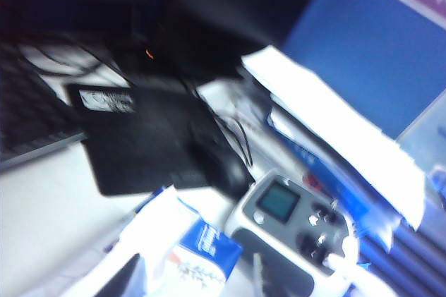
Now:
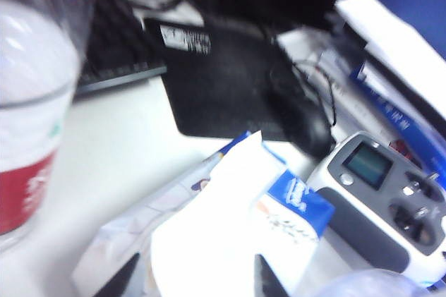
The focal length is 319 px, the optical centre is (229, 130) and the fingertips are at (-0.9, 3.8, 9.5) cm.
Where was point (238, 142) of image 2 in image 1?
[153, 198]
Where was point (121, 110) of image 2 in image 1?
[40, 180]
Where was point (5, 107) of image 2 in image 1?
out of view
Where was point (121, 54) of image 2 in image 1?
[35, 128]
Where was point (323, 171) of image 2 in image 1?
[238, 212]
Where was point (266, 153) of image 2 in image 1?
[180, 205]
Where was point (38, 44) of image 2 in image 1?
out of view
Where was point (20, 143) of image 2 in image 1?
out of view
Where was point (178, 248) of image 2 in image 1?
out of view
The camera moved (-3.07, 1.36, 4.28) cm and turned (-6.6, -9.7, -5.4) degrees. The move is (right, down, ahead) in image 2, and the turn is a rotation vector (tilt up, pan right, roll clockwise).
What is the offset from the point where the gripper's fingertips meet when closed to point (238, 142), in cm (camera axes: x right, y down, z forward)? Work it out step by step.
Match in image 1: (153, 198)
Lens distortion: small
Corrected for the turn = (153, 198) rotated by (6.6, 9.7, 5.4) degrees = (205, 154)
Disparity in x = 205 - 238 = -33 px
Pixels from centre = 205 - 229 = -24 px
Depth = (focal length * move right - pixels from centre * move ahead) / disparity = (319 * (-3.07) - (-24) * 4.28) / (-33) = (-979.33 - (-102.72)) / (-33) = -876.61 / (-33) = 26.6 cm
Right of the camera = (x - centre x) * depth / focal length = (238 - 229) * 26.6 / 319 = 0.8 cm
Down from the camera = (y - centre y) * depth / focal length = (142 - 130) * 26.6 / 319 = 1.0 cm
From the fingertips = (right, down, depth) - fingertips = (0.8, 1.0, 26.6) - (-0.9, 3.8, 9.5) = (1.7, -2.8, 17.1) cm
If I closed now, would that point be between the fingertips? no
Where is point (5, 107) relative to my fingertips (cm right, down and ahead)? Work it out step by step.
Match in image 1: out of view, so can't triangulate
Estimated depth ~ 10.3 cm
Right of the camera = (x - centre x) * depth / focal length = (5 - 229) * 10.3 / 319 = -7.2 cm
Down from the camera = (y - centre y) * depth / focal length = (107 - 130) * 10.3 / 319 = -0.7 cm
From the fingertips = (right, down, depth) - fingertips = (-7.2, -0.7, 10.3) - (-0.9, 3.8, 9.5) = (-6.3, -4.5, 0.8) cm
If I closed now, would that point be between the fingertips? no
